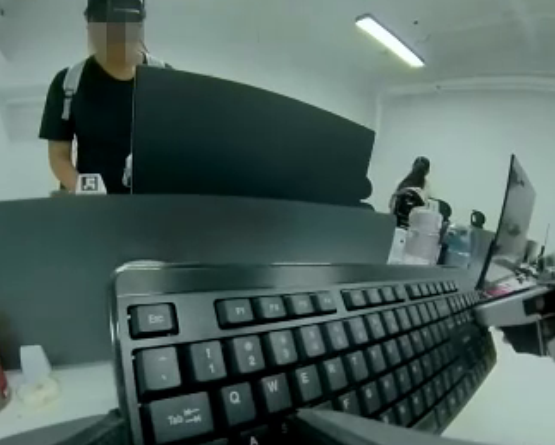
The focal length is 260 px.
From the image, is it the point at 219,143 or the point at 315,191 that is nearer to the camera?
the point at 219,143

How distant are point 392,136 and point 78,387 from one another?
4948 millimetres

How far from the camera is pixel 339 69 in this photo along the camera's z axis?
13.146 feet

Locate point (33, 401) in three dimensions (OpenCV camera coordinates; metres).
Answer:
(-0.285, 0.206, 0.167)

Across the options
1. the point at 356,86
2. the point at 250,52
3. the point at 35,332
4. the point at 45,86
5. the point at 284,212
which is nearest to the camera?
the point at 35,332

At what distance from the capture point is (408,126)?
163.47 inches

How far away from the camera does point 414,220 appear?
0.665 meters

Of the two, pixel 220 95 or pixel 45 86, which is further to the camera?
pixel 45 86

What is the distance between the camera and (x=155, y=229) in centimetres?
30.3

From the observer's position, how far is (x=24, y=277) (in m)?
0.208

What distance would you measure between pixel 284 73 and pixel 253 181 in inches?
141.32

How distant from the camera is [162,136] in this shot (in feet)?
1.363

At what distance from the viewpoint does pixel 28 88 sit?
173.7cm

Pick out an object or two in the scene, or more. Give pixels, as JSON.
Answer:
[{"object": "keyboard", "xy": [303, 358]}]

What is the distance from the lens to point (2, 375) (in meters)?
0.159

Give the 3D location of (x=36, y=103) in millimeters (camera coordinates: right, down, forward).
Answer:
(-2389, -1466, 1975)

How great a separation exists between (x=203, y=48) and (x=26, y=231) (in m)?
3.474

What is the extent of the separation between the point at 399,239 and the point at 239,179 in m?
0.836
